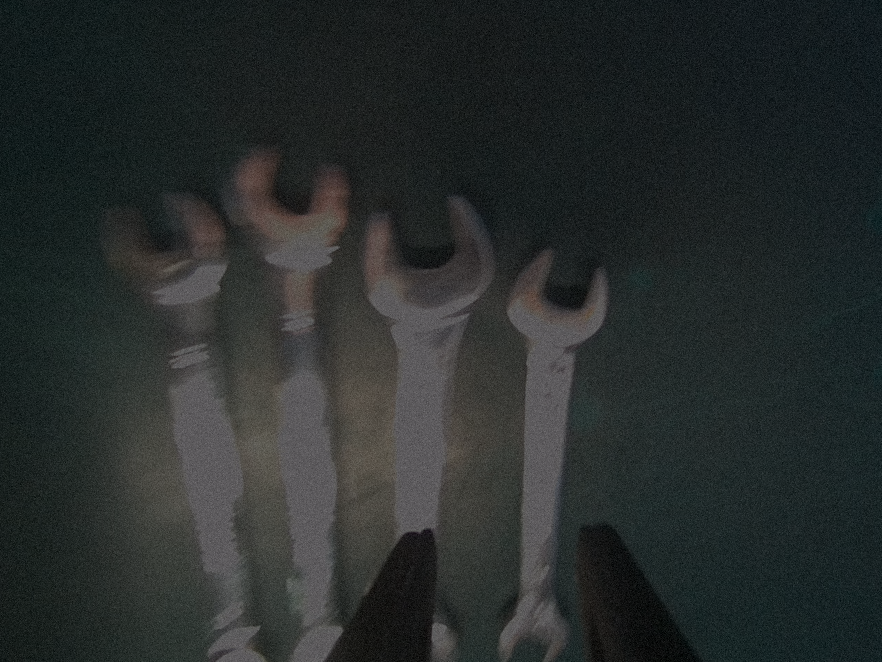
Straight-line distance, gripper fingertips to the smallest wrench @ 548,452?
6.5 centimeters
